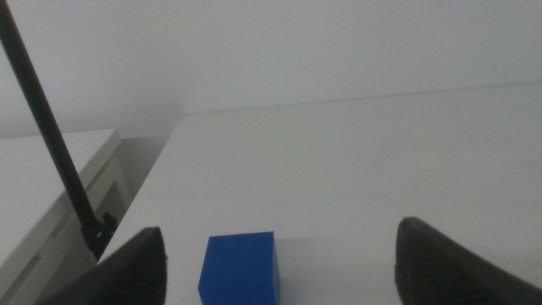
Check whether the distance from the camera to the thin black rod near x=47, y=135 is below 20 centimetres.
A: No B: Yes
A
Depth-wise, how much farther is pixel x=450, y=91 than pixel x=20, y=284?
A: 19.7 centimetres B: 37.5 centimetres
A
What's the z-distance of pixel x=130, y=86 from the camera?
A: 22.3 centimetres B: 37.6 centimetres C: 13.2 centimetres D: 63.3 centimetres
D
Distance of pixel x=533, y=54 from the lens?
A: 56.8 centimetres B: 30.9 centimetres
A
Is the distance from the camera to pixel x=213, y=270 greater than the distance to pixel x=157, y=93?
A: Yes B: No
B
